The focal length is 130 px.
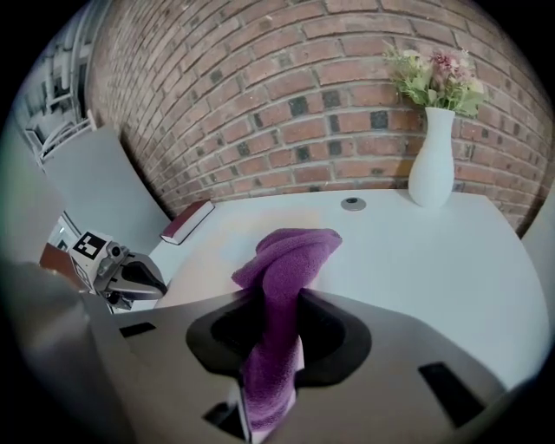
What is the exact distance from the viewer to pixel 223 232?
1.231ft

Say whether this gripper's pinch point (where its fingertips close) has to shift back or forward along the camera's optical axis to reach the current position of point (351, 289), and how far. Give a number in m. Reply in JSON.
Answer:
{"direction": "forward", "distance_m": 0.056}

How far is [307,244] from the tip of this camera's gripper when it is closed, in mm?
47

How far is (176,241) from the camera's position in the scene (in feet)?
1.279

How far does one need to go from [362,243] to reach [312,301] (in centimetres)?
18.1

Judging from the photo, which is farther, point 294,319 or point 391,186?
point 391,186

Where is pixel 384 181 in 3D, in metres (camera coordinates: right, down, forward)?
(0.292, -0.116, 0.295)

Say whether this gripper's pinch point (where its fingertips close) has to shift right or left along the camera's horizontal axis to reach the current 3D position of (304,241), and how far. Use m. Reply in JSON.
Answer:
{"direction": "right", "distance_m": 0.029}

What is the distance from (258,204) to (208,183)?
0.281 meters

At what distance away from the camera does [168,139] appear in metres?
0.411

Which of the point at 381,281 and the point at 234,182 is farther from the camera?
the point at 234,182

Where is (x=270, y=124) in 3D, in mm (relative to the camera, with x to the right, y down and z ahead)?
(-21, -263, 298)

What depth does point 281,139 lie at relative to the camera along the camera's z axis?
0.318 m

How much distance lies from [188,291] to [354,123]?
1.810 feet

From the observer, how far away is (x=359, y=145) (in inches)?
10.38

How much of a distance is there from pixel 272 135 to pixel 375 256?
369 mm

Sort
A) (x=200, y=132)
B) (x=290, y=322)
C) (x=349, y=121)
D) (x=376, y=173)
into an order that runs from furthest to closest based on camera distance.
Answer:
(x=200, y=132), (x=376, y=173), (x=349, y=121), (x=290, y=322)

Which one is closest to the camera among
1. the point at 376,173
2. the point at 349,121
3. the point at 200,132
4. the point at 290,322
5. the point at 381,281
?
the point at 290,322

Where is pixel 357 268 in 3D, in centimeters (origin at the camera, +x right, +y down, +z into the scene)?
(12.3, 7.0, 18.0)

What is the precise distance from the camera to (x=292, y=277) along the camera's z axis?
0.095 metres

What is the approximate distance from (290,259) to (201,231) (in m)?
0.434

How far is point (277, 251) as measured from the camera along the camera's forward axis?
0.105 m

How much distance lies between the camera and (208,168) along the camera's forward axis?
465mm

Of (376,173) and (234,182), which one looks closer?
(376,173)

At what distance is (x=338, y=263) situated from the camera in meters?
0.199

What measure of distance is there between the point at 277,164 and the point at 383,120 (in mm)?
304

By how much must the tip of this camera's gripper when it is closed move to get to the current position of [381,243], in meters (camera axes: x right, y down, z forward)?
(0.187, -0.018, 0.089)
